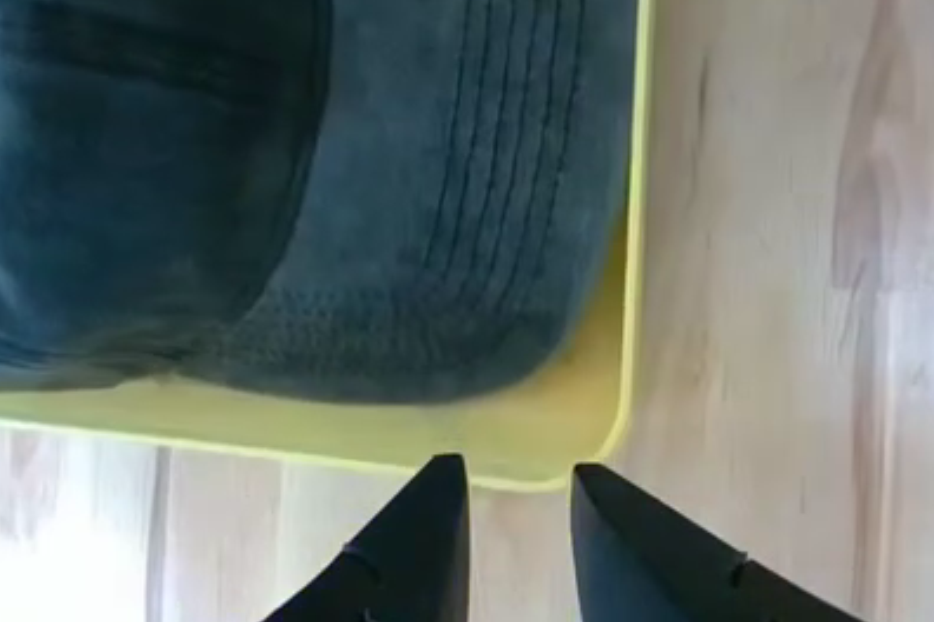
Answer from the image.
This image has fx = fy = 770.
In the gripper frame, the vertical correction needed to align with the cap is 4.0 cm up.
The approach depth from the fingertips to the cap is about 8.6 cm.
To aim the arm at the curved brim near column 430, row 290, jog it 1.8 cm to the left and 0.5 cm up.
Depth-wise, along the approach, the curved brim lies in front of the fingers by 9.3 cm.
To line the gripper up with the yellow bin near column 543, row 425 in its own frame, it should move 1.2 cm to the right and 3.1 cm down.
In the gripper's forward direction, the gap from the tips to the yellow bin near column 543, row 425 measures 9.1 cm.
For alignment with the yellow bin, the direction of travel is right.
